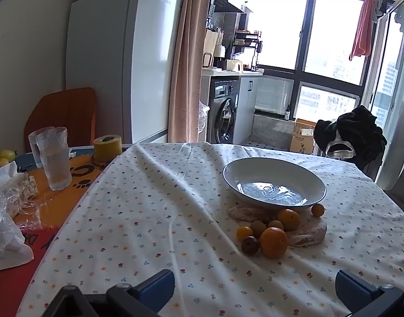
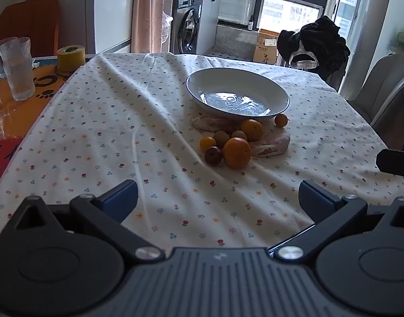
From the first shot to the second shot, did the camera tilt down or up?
Down
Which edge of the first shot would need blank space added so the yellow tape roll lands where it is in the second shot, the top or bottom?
Bottom
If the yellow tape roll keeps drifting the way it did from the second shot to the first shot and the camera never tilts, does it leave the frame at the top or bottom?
Bottom
